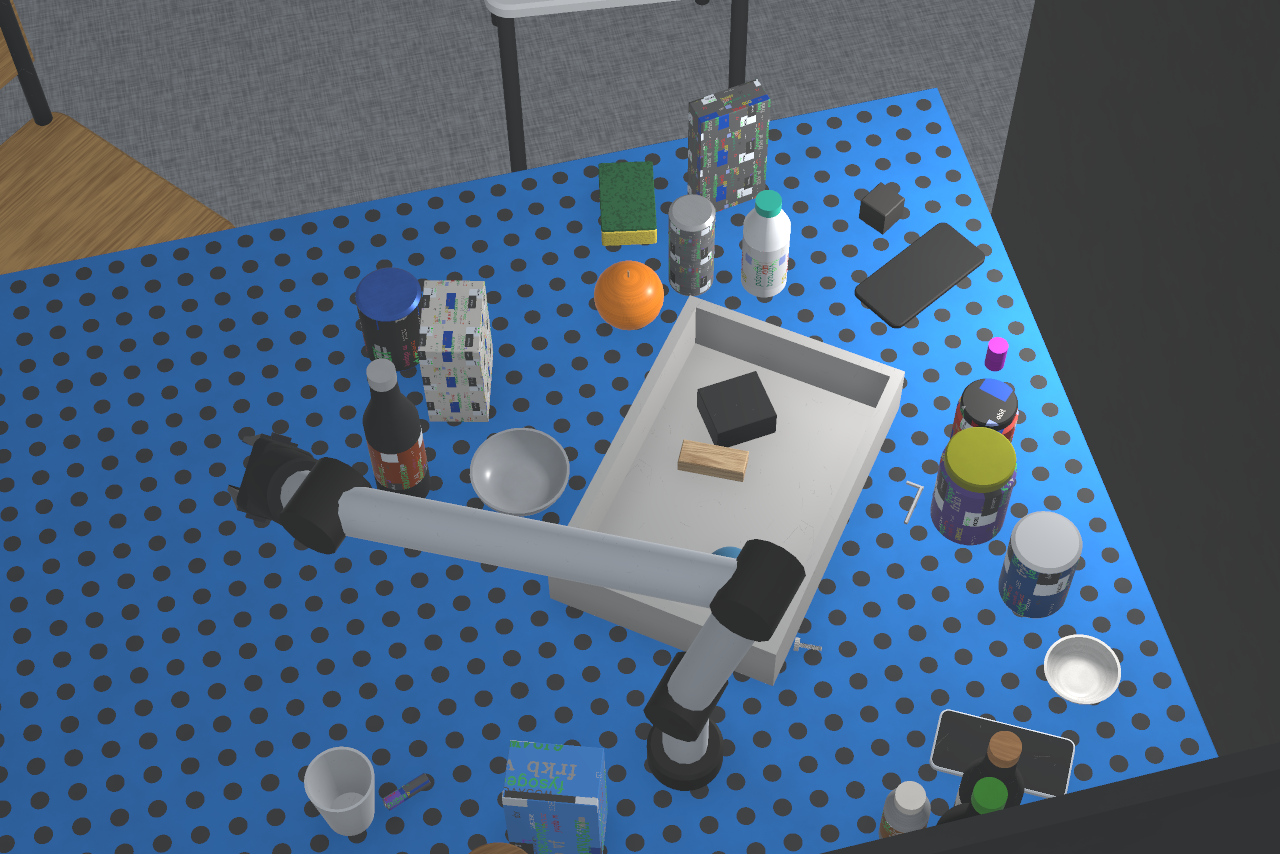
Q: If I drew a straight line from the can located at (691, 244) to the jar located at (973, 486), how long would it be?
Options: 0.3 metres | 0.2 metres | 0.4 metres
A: 0.4 metres
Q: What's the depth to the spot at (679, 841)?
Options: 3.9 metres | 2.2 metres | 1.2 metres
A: 2.2 metres
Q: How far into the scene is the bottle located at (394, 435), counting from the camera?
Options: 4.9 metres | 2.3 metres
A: 2.3 metres
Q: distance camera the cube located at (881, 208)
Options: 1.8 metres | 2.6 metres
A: 2.6 metres
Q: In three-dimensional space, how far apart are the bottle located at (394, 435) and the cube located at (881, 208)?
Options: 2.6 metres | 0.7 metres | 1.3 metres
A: 0.7 metres
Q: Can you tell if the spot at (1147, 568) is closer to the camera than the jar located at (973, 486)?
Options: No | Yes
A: No
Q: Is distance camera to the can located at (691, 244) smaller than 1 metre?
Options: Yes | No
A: No
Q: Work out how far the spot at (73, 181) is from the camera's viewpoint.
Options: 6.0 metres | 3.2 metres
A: 3.2 metres
